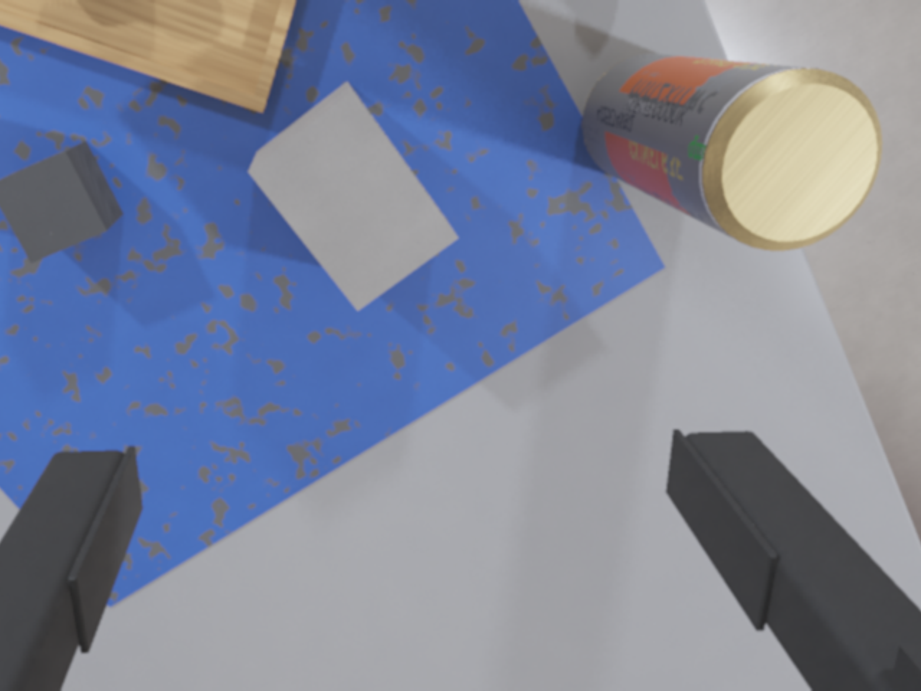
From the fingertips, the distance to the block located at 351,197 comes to 8.3 in.
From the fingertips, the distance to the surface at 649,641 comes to 15.7 in.
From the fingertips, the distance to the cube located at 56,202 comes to 10.2 in.
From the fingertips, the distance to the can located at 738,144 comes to 6.8 in.
